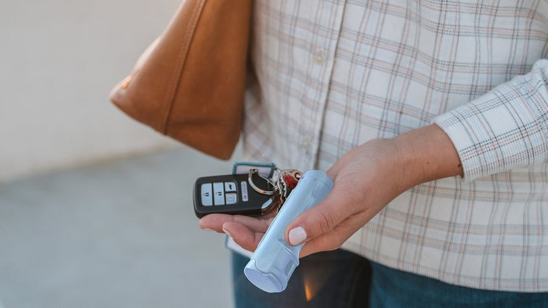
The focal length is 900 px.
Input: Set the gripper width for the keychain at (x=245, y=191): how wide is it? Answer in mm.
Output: roughly 45 millimeters
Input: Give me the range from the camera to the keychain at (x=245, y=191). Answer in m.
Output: roughly 0.807 meters
